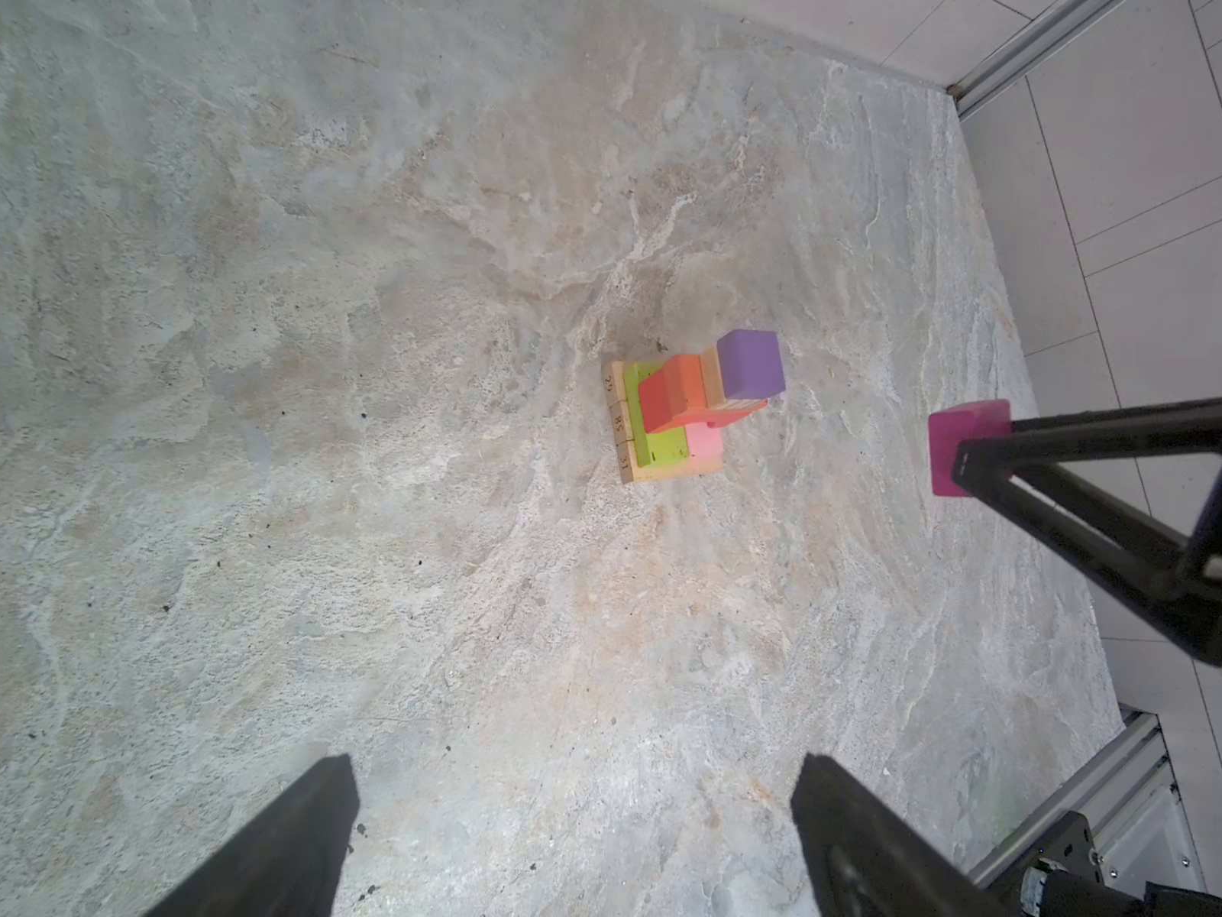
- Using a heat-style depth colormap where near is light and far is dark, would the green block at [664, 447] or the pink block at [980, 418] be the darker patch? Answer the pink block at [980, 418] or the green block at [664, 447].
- The green block.
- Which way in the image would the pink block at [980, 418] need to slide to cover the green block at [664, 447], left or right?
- Left.
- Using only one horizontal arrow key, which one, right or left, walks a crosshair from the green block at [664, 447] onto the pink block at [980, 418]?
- Right.
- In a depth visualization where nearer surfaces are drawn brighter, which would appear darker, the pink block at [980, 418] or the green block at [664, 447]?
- The green block.
